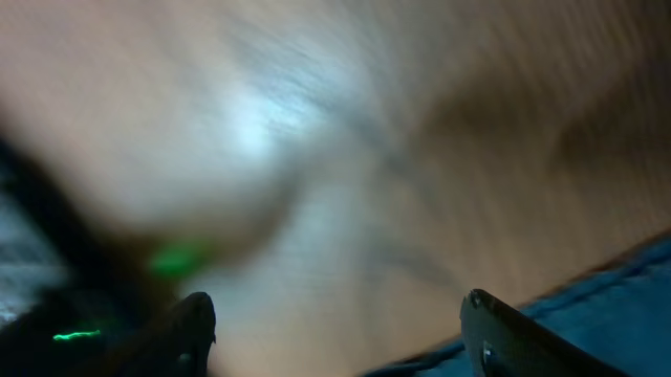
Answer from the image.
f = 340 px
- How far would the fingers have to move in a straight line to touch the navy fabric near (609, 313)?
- My estimate: 0.129 m.
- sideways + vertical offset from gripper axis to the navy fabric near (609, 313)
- You'd move 0.117 m to the right and 0.040 m down.
